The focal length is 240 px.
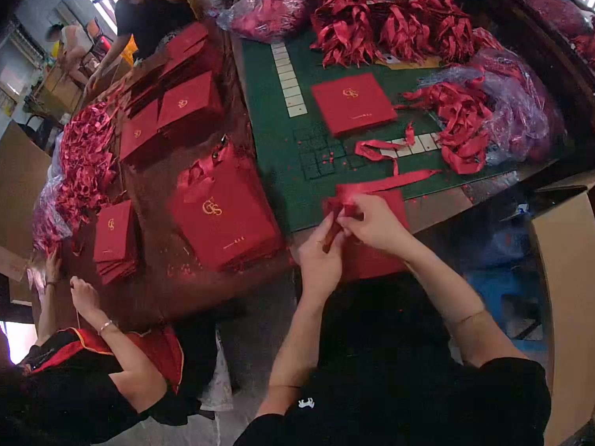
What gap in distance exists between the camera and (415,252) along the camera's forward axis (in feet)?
0.996

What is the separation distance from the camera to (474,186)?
1.225ft

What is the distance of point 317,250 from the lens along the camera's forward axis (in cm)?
34.1

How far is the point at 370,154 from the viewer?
419 mm

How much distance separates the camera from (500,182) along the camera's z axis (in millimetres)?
364

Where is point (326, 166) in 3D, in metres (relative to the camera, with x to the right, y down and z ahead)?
(0.053, -0.105, 0.435)

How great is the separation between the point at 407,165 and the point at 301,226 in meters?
0.226

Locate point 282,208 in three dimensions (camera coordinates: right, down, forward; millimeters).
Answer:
(-27, -26, 436)

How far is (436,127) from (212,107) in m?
0.513

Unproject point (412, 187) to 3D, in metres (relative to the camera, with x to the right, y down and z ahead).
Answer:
(0.206, -0.063, 0.395)

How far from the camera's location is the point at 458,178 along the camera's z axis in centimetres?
38.0

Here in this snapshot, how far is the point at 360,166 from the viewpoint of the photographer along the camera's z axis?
42.4cm

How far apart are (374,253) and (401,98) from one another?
0.344 metres

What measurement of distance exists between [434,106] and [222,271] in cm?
56.0

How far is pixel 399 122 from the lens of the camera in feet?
1.392

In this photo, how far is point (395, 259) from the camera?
35.2 centimetres
